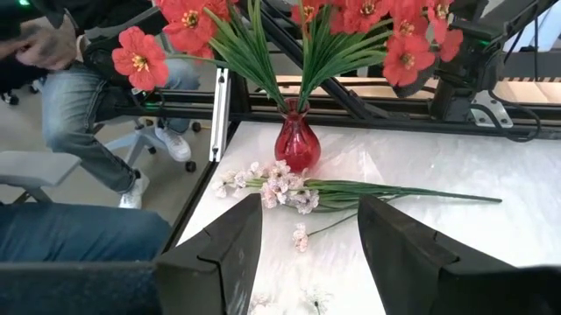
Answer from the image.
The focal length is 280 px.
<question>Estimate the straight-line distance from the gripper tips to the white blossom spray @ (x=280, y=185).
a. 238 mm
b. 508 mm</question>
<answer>a</answer>
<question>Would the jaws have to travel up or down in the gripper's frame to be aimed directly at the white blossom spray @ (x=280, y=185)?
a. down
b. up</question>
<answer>a</answer>
